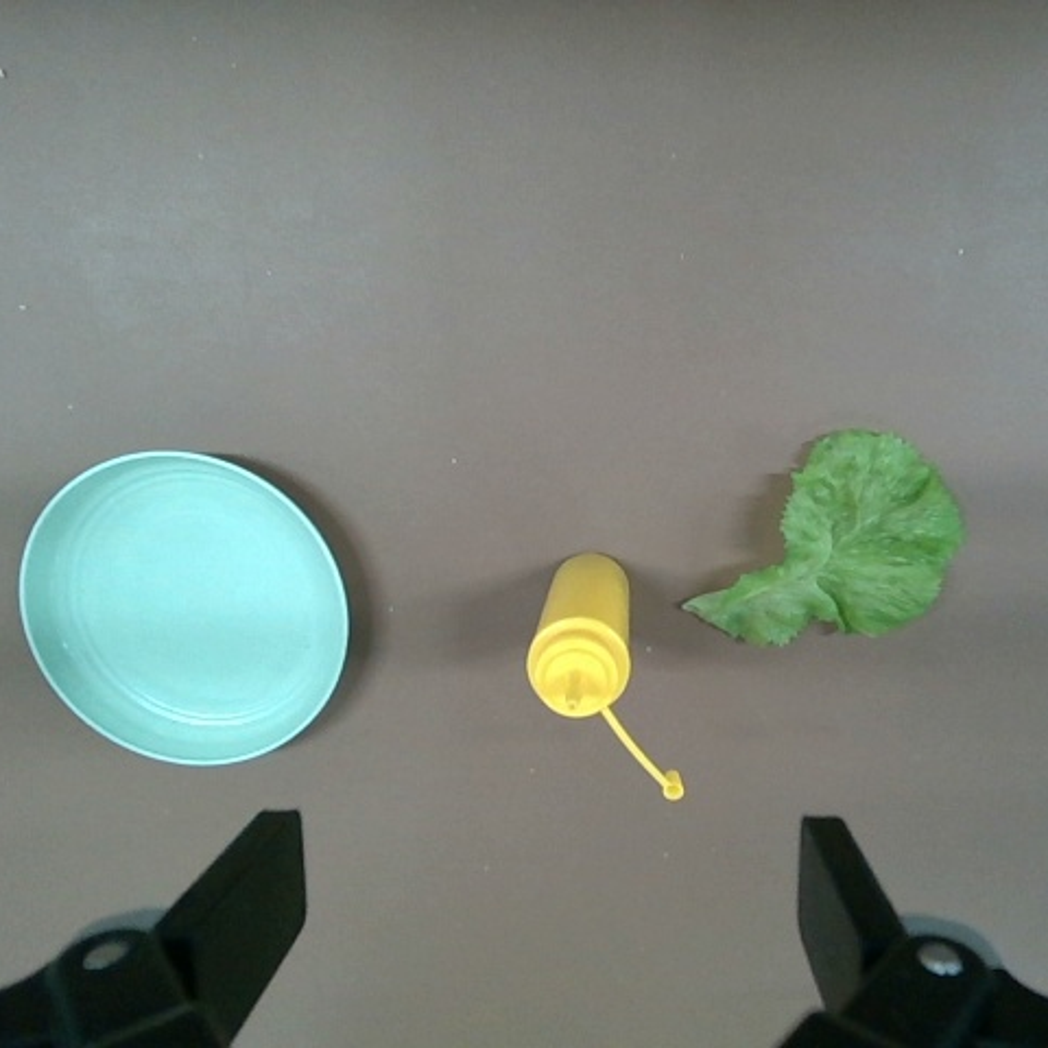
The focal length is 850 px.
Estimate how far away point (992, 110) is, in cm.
45.6
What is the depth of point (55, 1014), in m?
0.096
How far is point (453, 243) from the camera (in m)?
0.477
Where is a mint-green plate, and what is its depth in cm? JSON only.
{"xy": [184, 601], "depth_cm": 52.3}
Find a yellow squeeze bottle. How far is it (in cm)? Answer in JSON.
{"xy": [577, 660], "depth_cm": 37.3}
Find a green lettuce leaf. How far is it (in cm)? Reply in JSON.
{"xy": [874, 522], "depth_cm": 50.2}
